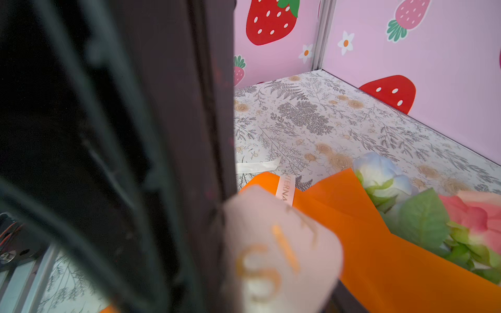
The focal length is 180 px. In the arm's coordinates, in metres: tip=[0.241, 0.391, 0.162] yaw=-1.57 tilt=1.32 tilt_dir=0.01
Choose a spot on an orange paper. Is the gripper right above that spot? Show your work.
Orange paper: pixel (395, 276)
Going straight down, the gripper lands at: (249, 310)
Error right in the image ≈ 0.139 m
Error up in the image ≈ 0.014 m
Image right, in the arm's axes = (cos(yaw), sin(yaw)) = (cos(-1.57), sin(-1.57)) = (0.001, -1.000)
Image up, in the arm's axes = (-sin(yaw), cos(yaw)) = (1.000, 0.001)
Move = error right × image right + error up × image up = 0.139 × (0.001, -1.000) + 0.014 × (1.000, 0.001) = (0.014, -0.139) m
New position = tip + move = (0.241, 0.391) + (0.014, -0.139) = (0.255, 0.252) m
Length of the move = √(0.014² + (-0.139)²) = 0.140 m
Lined up (within 0.02 m)? 0.140 ≥ 0.02, so no
